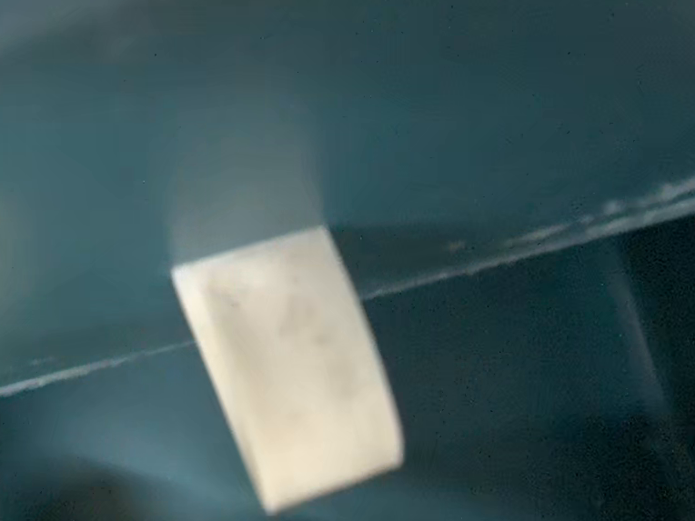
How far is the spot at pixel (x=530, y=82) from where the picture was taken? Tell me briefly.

Roughly 0.048 m.

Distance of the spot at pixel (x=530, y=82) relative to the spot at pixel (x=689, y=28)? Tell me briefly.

Estimated: 0.012 m.

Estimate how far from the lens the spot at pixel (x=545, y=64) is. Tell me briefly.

Its depth is about 0.047 m.

